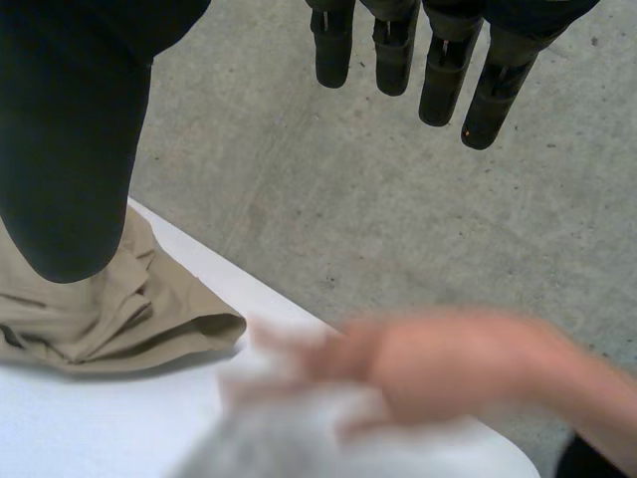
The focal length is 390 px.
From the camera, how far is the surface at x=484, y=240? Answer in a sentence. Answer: The distance from the camera to the surface at x=484, y=240 is 641 mm.
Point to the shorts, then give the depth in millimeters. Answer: x=109, y=320, 383 mm
